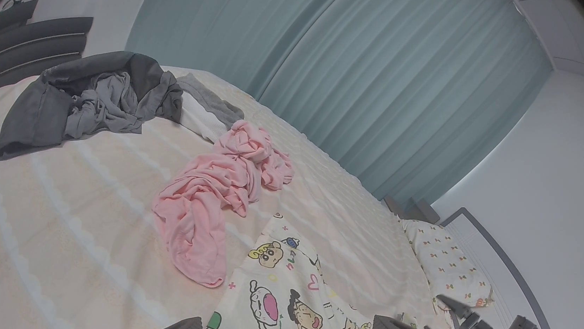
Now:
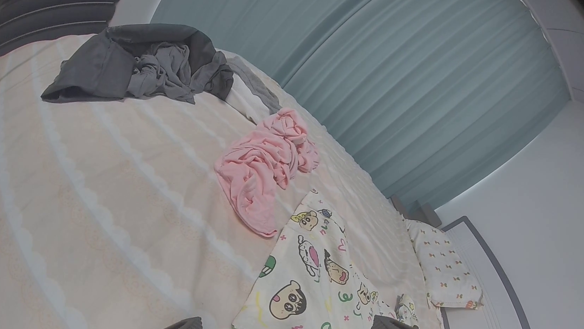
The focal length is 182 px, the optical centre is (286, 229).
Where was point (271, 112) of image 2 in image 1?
[227, 128]
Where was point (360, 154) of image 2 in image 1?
[347, 157]
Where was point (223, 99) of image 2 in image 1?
[177, 121]
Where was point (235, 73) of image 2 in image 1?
[185, 91]
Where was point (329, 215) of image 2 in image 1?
[295, 245]
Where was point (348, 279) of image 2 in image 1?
[322, 325]
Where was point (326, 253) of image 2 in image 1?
[294, 294]
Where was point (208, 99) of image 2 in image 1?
[159, 125]
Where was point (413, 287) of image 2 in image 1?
[416, 297]
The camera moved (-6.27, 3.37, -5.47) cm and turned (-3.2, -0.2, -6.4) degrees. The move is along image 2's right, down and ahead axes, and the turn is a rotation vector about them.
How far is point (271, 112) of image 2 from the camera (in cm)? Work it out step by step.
Same point in image 1: (227, 128)
Lens distortion: too large to triangulate
Depth by eye ≈ 40.1 cm
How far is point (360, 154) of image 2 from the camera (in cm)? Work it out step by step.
Same point in image 1: (347, 157)
Lens distortion: too large to triangulate
Depth by eye ≈ 133.0 cm
